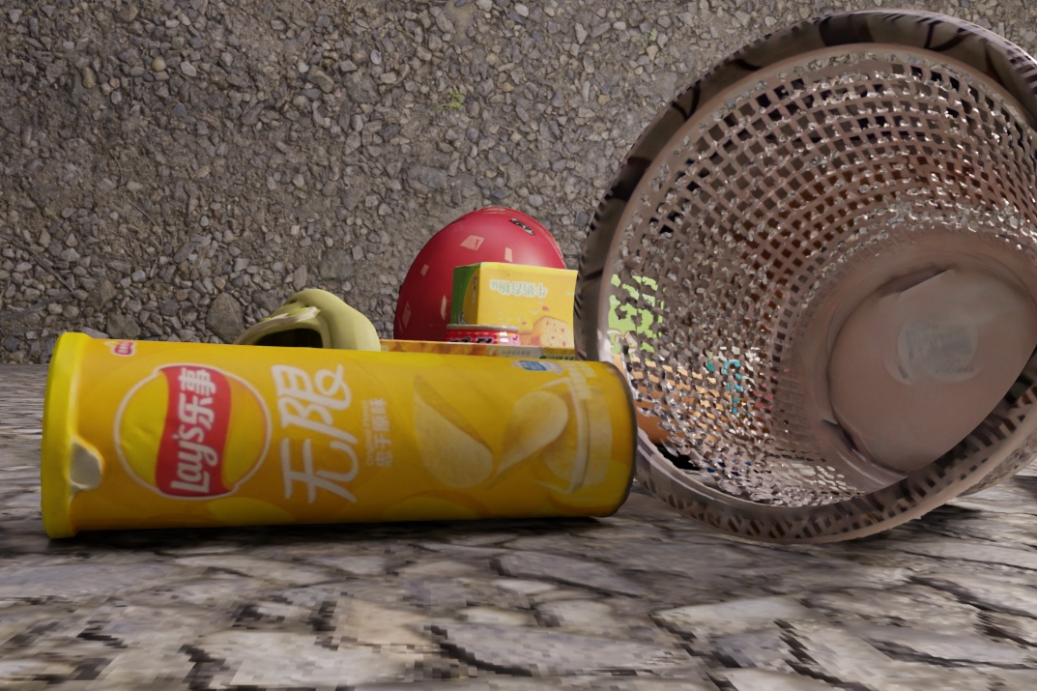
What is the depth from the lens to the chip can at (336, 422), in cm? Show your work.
Opposite edges: (42, 433), (633, 433)
Actual size across the line of sight ≈ 23.2 cm
Size in the image = 633 - 42 = 591 px
Focal length ≈ 890 px
Distance from the camera = focal length * actual size / size in the image = 890 * 23.2 / 591 = 34.9 cm
